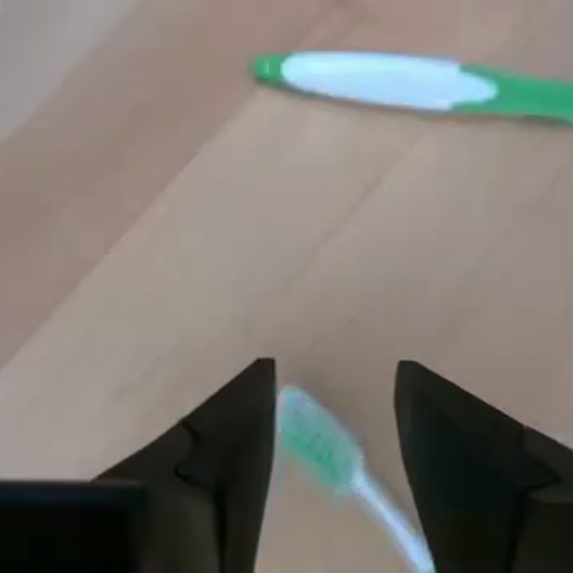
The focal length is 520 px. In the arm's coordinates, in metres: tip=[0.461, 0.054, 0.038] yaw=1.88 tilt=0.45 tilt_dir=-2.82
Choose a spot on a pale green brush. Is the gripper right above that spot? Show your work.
Pale green brush: at (333, 462)
Where the gripper would land: (322, 371)
Gap right in the picture ≈ 0.003 m
Gap up in the picture ≈ -0.026 m
Picture right, in the arm's axes = (cos(yaw), sin(yaw)) = (cos(1.88), sin(1.88)) = (-0.304, 0.953)
Picture up, in the arm's axes = (-sin(yaw), cos(yaw)) = (-0.953, -0.304)
Move = gap right · picture right + gap up · picture up = 0.003 · (-0.304, 0.953) + (-0.026) · (-0.953, -0.304) = (0.024, 0.011) m
Target = tip + move = (0.461, 0.054) + (0.024, 0.011) = (0.485, 0.065) m
Length of the move = √(0.024² + 0.011²) = 0.026 m
Lined up (within 0.02 m)? 0.026 ≥ 0.02, so no
